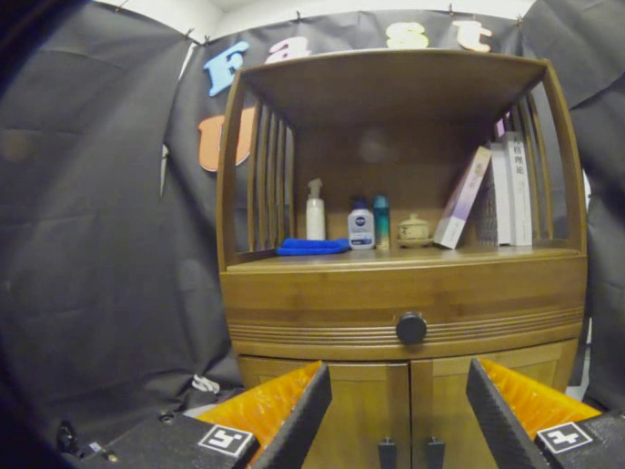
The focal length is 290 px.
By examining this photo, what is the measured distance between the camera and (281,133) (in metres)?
0.68

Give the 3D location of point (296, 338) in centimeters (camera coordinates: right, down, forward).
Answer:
(-3.0, 16.6, 39.3)

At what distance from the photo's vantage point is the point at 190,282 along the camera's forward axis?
4.034 ft

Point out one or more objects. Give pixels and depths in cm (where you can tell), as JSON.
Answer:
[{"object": "wooden cabinet", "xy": [406, 280], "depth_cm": 35.7}, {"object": "folded blue cloth", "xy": [310, 246], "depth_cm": 62.0}, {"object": "countertop", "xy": [437, 257]}, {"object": "white spray bottle", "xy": [316, 210], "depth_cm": 73.0}, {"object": "small lidded jar", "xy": [412, 230], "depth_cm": 63.1}, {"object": "round dark knob", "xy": [410, 328], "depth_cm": 32.0}]

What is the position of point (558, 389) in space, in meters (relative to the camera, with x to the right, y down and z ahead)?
(0.372, 0.295, 0.278)

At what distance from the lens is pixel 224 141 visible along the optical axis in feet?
1.42

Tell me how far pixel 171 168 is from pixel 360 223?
3.343 ft

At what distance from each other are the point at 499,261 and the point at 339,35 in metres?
1.58

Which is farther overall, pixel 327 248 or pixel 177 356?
pixel 177 356

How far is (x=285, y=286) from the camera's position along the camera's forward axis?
15.76 inches

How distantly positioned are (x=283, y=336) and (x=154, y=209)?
1.05 m

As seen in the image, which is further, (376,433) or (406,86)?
(406,86)

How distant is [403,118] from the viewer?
0.68 m

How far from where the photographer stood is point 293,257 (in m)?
0.58

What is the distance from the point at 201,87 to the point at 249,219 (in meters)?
1.24

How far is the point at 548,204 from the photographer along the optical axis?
39.3 cm

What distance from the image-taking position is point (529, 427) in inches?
2.19

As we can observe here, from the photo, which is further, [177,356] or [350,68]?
[177,356]
